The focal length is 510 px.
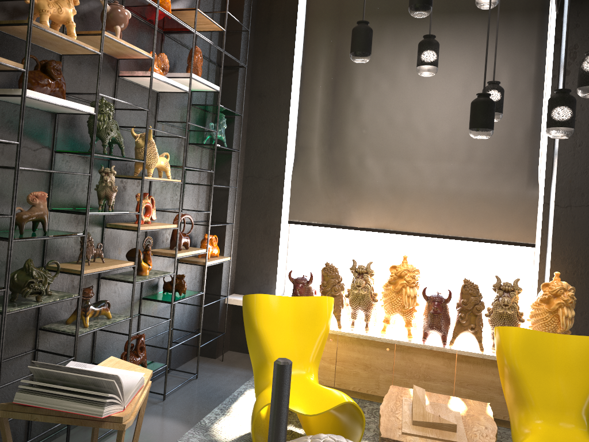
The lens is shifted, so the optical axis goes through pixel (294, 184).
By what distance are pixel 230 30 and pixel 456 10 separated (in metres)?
2.07

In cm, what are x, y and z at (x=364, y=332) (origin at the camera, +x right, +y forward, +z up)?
(56, 406, -119)

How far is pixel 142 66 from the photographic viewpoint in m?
3.65

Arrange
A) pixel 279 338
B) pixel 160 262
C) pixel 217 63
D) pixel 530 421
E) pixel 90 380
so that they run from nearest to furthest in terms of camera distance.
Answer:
pixel 90 380 < pixel 530 421 < pixel 279 338 < pixel 160 262 < pixel 217 63

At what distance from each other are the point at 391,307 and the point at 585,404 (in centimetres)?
140

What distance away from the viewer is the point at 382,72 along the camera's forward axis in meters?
4.68

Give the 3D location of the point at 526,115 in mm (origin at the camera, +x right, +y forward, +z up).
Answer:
(1962, 4312, 582)

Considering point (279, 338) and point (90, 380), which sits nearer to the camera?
point (90, 380)

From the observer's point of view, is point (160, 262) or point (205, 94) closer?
point (160, 262)

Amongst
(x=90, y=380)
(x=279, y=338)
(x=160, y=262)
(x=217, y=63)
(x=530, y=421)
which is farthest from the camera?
(x=217, y=63)

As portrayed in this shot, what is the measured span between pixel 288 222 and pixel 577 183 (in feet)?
8.13

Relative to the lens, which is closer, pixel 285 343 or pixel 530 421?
pixel 530 421

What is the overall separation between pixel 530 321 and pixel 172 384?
9.10 ft

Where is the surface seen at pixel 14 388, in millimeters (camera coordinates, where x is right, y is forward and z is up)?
(-1515, 2755, -1104)

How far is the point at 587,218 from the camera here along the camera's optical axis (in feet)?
12.9

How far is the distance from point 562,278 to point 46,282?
3.64 metres

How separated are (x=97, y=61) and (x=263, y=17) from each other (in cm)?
226

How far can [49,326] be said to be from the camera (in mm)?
2906

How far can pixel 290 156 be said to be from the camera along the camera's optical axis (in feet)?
16.6

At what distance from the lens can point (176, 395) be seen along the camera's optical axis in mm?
3853

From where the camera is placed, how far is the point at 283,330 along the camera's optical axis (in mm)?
3478

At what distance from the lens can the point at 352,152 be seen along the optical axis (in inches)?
186

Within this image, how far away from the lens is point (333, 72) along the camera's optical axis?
4829mm
